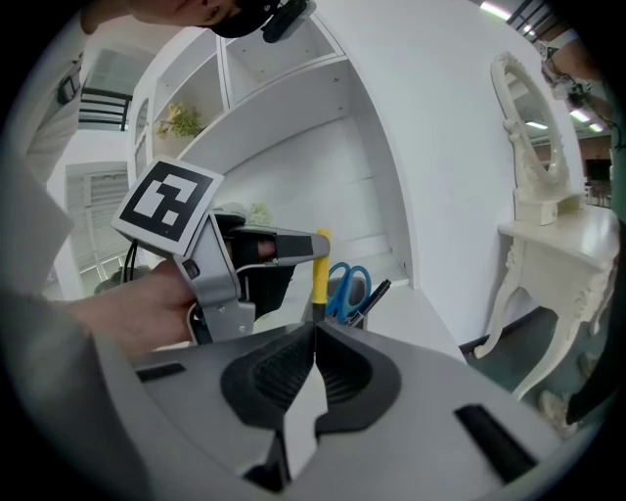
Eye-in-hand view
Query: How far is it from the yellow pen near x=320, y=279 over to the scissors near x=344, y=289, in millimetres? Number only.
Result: 46
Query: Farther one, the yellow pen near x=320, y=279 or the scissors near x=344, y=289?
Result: scissors
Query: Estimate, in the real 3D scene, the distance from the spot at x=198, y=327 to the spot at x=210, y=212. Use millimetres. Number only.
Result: 92
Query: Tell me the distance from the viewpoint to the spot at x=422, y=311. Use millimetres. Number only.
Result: 218
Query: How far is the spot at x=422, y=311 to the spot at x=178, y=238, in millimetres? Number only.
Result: 329
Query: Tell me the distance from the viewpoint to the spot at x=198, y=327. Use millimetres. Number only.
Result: 93
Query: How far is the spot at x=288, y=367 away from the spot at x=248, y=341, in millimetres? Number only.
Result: 27
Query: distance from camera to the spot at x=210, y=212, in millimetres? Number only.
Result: 82
